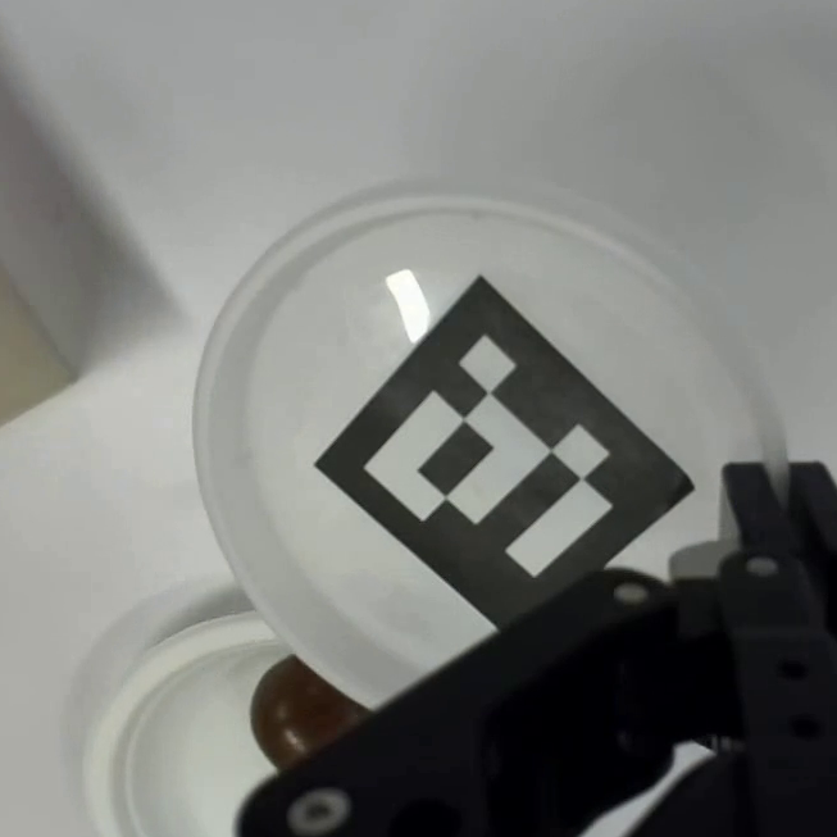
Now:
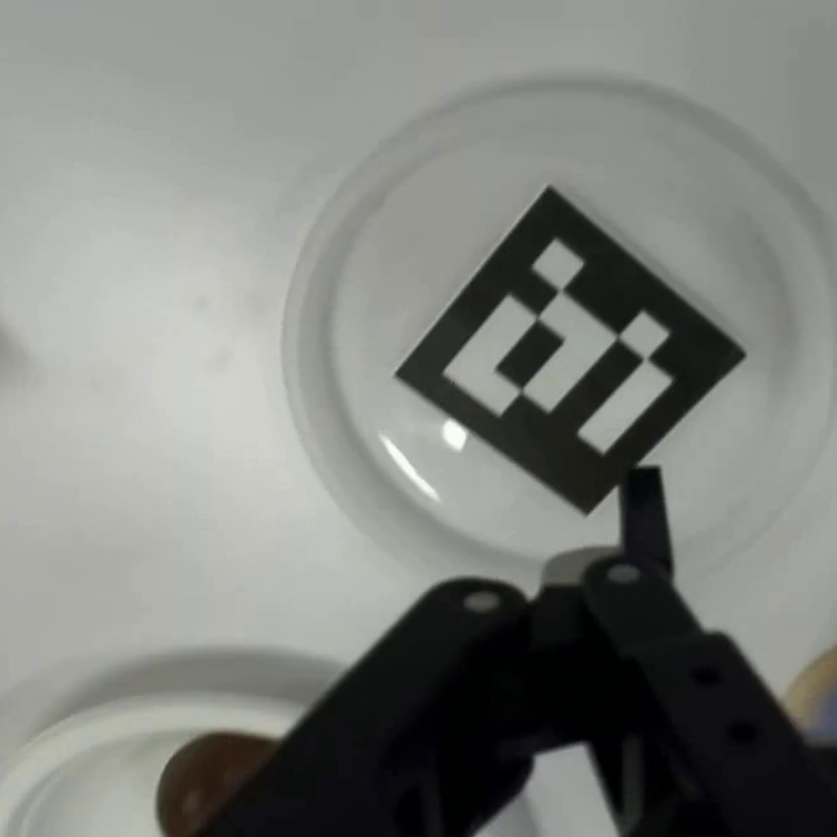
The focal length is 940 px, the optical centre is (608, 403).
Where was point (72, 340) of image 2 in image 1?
[220, 302]
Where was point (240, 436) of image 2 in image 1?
hidden
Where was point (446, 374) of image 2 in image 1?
moved
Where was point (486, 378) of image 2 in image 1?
moved
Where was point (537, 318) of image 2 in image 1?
moved
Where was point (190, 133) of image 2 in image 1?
[331, 137]
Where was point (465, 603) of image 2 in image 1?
on the gripper
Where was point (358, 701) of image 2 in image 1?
on the gripper
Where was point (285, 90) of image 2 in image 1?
[408, 104]
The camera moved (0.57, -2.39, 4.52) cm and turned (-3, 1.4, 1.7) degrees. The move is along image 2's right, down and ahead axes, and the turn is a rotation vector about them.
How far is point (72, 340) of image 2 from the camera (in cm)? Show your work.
In image 1: (220, 302)
Lens distortion: small
Corrected for the turn = (220, 302) rotated by (3, -1.4, -1.7) degrees = (186, 263)
Disparity in x = 186 - 72 = 114 px
Pixels from centre = 186 - 608 = -422 px
Depth = (focal length * move right - pixels from centre * move ahead) / disparity = (940 * 0.57 - (-422) * 4.52) / 114 = (535.8 - (-1907.44)) / 114 = 2443.24 / 114 = 21.4 cm
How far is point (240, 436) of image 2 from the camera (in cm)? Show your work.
In image 1: hidden, so can't triangulate
Estimated depth ≈ 22.2 cm
